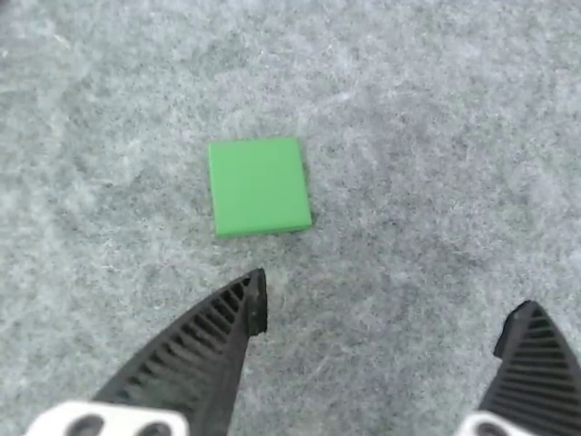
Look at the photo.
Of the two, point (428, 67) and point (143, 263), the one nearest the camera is point (143, 263).
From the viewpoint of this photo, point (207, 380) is 86 mm away.
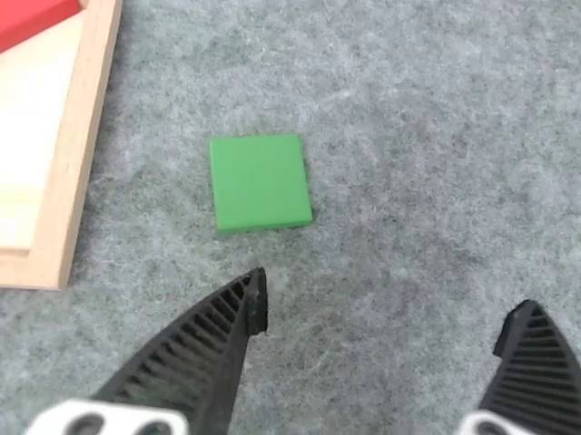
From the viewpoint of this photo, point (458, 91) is 193 mm away.
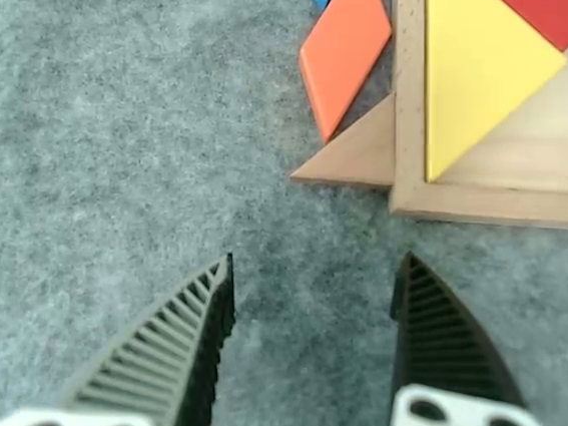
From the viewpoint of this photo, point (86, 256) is 135 mm away.
